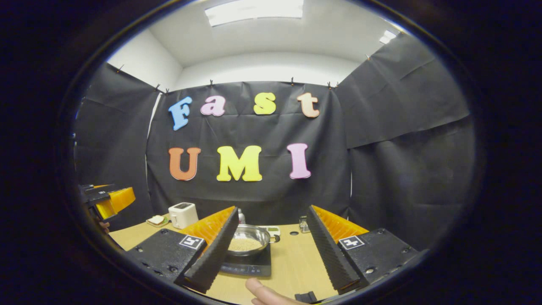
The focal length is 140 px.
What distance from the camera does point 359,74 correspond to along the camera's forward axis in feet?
2.615

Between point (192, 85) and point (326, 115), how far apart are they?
1.608 m

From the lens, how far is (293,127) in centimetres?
109.8

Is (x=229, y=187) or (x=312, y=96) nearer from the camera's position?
(x=229, y=187)

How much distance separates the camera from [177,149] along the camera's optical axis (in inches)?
37.73

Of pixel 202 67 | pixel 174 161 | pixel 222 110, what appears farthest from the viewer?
pixel 202 67

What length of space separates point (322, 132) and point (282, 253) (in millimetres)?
1018

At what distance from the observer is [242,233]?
21.07 inches

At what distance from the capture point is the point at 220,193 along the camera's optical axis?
976 millimetres

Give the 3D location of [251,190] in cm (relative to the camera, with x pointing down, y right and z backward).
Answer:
(29.9, -16.5, -99.5)

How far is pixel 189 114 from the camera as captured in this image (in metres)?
1.070

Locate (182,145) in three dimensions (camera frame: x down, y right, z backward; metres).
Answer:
(-0.103, -0.792, -0.991)

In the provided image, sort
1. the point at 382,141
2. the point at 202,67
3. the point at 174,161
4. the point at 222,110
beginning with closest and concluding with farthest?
the point at 382,141, the point at 174,161, the point at 222,110, the point at 202,67

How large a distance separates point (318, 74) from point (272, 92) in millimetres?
806

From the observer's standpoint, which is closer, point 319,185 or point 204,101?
point 319,185

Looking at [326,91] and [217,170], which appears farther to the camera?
[326,91]

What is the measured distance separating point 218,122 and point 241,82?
58.4 cm

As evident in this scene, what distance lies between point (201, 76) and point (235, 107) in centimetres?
98.7

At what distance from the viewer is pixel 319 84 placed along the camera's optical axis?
4.215 feet

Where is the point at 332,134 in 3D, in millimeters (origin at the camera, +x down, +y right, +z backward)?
(-210, 504, -1062)

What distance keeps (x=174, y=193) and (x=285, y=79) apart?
171.1 centimetres

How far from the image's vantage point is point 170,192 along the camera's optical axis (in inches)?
33.23

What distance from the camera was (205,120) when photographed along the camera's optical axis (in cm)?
108.4
